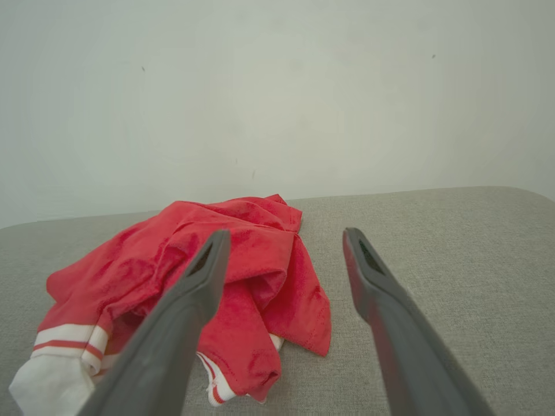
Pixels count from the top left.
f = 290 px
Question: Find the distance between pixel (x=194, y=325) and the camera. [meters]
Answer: Roughly 0.077m from the viewpoint.

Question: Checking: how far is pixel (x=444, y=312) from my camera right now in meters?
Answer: It's about 0.225m away.

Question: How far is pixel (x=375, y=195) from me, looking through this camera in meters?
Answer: Estimated at 0.477m.

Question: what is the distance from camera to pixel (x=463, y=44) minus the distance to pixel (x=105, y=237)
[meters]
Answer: The gap is 0.081m.

